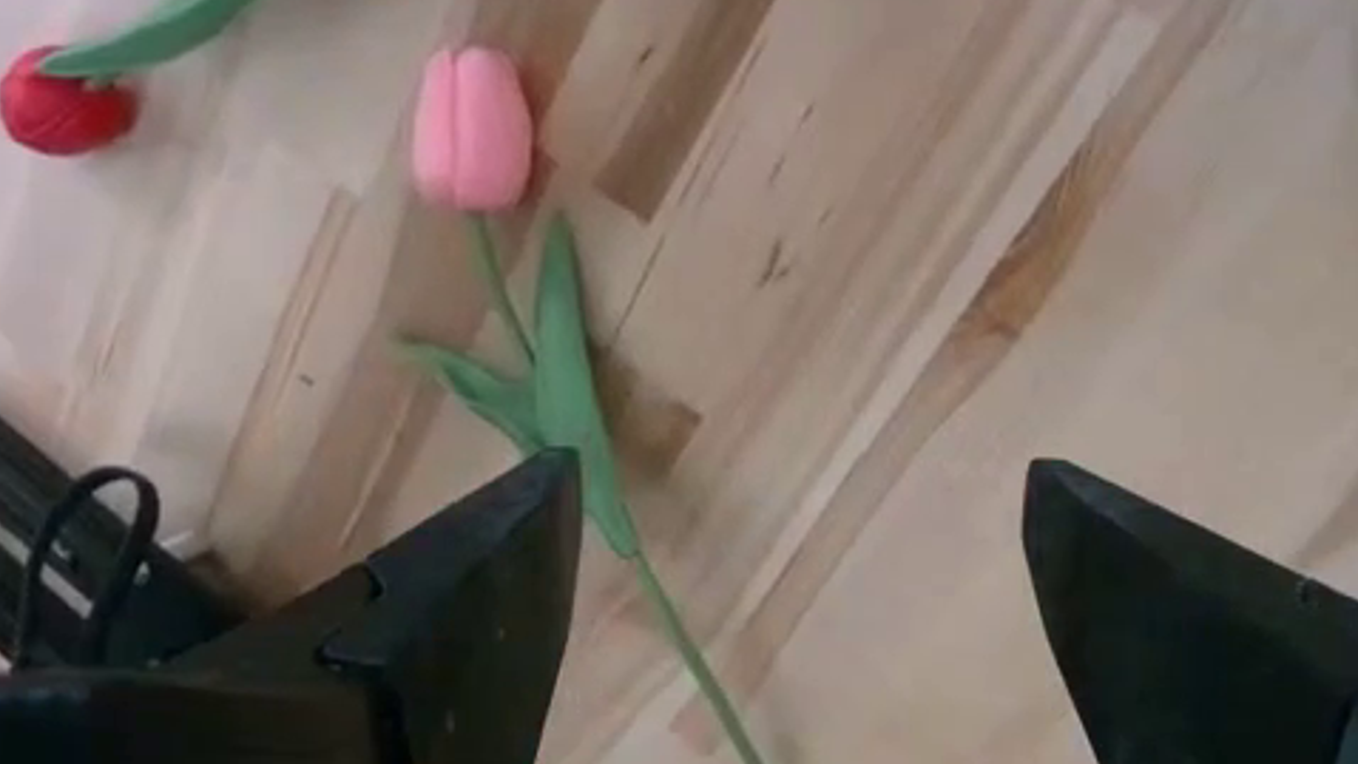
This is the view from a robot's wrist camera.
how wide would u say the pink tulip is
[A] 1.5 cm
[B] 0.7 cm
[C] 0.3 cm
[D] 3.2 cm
D
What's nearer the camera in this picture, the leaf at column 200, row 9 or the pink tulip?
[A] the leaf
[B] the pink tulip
B
